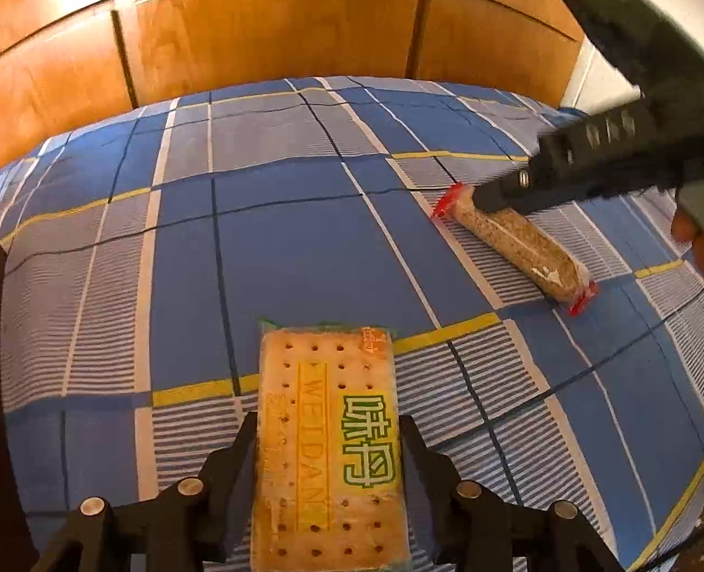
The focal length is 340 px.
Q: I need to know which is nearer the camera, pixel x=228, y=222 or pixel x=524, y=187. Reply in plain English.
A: pixel x=524, y=187
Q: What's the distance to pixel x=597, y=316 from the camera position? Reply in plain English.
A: The camera is 0.175m from pixel x=597, y=316.
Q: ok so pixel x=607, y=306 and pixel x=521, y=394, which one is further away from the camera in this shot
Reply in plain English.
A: Pixel x=607, y=306 is farther.
